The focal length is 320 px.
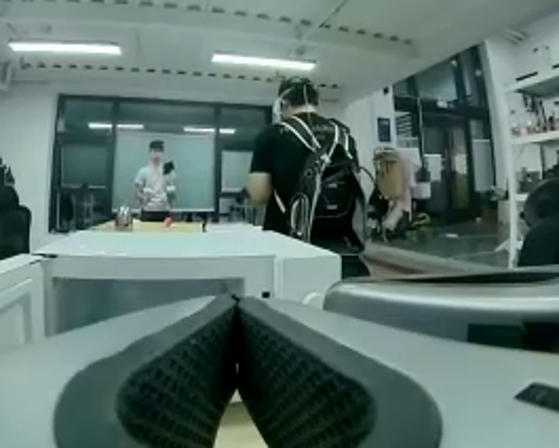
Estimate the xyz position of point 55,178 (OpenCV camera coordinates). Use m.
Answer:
(-3.266, -0.527, 3.985)

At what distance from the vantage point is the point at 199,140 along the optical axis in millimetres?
4694

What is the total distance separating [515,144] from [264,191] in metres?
2.155

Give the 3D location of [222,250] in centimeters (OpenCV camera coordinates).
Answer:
(-8.9, 4.4, 51.0)

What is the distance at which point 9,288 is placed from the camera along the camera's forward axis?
11.46 inches

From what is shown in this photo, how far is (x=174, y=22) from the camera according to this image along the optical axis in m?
2.477

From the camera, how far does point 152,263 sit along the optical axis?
435mm

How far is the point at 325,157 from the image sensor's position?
125.0 centimetres

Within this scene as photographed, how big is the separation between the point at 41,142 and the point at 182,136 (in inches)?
84.40

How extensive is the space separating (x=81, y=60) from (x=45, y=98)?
85.4 centimetres

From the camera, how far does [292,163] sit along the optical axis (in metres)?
1.327

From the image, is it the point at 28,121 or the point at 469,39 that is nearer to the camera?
the point at 469,39

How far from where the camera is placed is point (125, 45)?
10.319 feet

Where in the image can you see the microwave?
[171,282]

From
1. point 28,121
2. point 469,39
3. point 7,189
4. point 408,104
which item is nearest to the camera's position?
point 7,189

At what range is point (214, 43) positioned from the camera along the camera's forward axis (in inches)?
130.79

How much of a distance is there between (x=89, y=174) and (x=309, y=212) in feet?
13.758

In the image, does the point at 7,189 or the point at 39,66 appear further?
the point at 39,66
